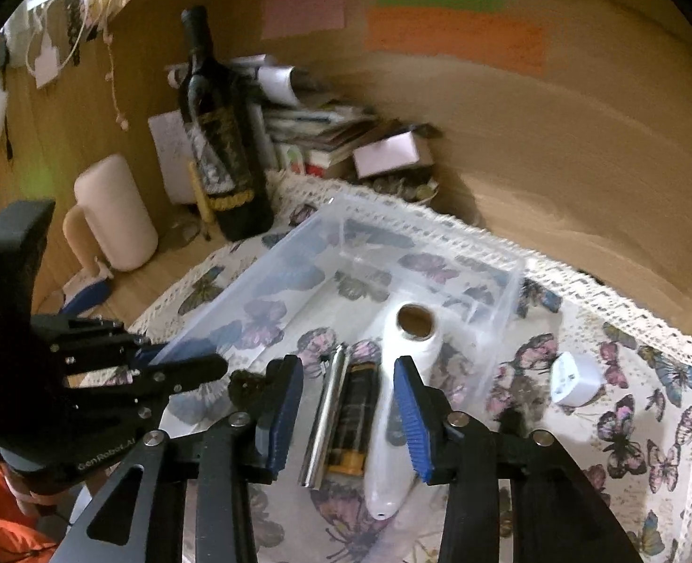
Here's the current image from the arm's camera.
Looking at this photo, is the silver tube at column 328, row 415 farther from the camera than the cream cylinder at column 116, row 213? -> No.
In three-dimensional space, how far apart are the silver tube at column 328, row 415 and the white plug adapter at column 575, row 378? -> 179 millimeters.
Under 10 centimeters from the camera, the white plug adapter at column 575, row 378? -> No.
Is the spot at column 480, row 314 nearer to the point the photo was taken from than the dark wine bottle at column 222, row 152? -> Yes.
